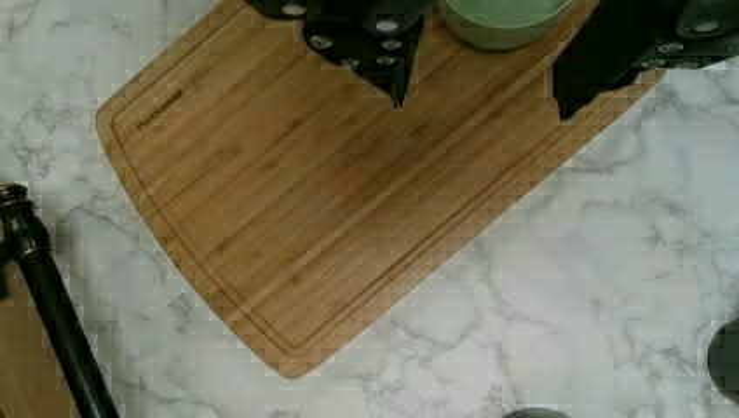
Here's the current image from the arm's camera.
Seen from the camera, the surface at (x=265, y=209) lies at a depth of 44.5 centimetres.
The surface at (x=108, y=166) has a depth from the camera of 47.8 centimetres.
Along the camera's viewing axis, the surface at (x=427, y=256) is 43.3 centimetres out.
